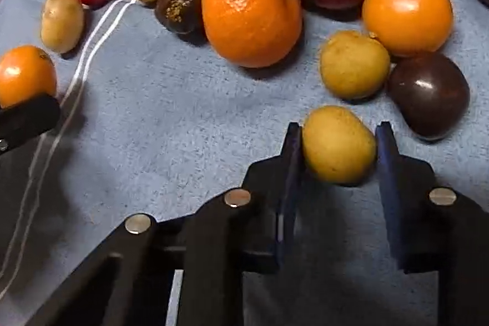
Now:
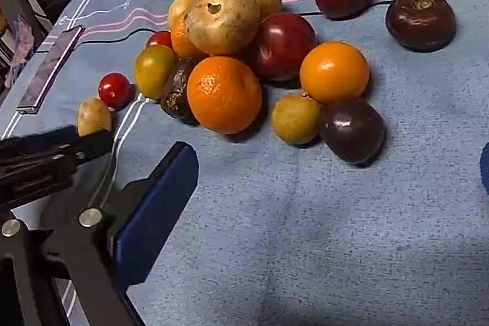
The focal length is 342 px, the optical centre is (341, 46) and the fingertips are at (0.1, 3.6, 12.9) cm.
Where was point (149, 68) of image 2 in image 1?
out of view
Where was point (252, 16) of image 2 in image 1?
out of view
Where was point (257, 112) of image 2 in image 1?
[293, 45]
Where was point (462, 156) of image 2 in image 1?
out of view
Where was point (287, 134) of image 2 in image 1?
[344, 85]
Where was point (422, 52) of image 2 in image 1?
out of view
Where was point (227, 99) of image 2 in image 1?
[267, 23]
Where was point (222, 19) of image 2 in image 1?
out of view
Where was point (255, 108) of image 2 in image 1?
[292, 38]
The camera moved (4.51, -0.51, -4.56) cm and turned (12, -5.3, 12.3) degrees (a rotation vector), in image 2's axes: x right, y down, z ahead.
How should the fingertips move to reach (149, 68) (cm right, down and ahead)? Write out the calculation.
Match in image 1: out of view, so can't triangulate
Depth by eye ≈ 22.5 cm
Right of the camera ≈ -14.3 cm
Down from the camera ≈ 1.6 cm
Offset = (right, down, depth) − fingertips = (-14.3, 1.6, 22.5) − (0.1, 3.6, 12.9) = (-14.4, -2.0, 9.6) cm
Between the fingers? no
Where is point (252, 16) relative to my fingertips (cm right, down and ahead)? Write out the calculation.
Match in image 1: out of view, so can't triangulate
Depth by eye ≈ 18.5 cm
Right of the camera ≈ -5.0 cm
Down from the camera ≈ -1.7 cm
Offset = (right, down, depth) − fingertips = (-5.0, -1.7, 18.5) − (0.1, 3.6, 12.9) = (-5.1, -5.3, 5.6) cm
Between the fingers? no
